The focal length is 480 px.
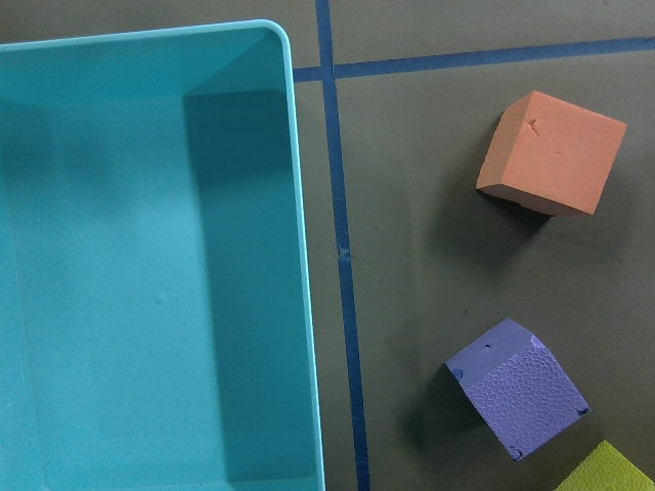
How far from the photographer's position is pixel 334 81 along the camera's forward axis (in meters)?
0.352

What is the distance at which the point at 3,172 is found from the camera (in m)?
0.360

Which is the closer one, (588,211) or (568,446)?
(588,211)

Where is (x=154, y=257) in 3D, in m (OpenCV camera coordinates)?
(-0.133, 0.007, 0.364)

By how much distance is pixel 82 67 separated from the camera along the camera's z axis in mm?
285

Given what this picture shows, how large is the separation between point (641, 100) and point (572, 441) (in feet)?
0.867

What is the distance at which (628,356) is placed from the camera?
365mm

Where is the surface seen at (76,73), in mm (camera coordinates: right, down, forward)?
(-157, -109, 296)

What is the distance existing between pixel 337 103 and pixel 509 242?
166 millimetres

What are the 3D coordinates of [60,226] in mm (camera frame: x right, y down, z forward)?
(-204, -17, 363)

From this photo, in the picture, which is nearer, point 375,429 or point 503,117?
point 503,117

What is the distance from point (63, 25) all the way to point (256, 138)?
166 millimetres

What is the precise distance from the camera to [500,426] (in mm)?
313

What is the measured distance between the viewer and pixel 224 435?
0.374m

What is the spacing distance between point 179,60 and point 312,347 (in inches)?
7.48

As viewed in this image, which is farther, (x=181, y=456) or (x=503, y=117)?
(x=181, y=456)

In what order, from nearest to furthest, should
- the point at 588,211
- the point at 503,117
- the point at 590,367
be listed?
the point at 588,211
the point at 503,117
the point at 590,367

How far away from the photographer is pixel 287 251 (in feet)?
1.188

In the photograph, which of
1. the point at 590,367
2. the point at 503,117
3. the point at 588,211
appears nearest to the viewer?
the point at 588,211

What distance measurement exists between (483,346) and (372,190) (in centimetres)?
14.1

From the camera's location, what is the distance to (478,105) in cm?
35.2

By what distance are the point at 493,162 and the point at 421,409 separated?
0.195 meters

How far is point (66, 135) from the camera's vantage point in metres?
0.357
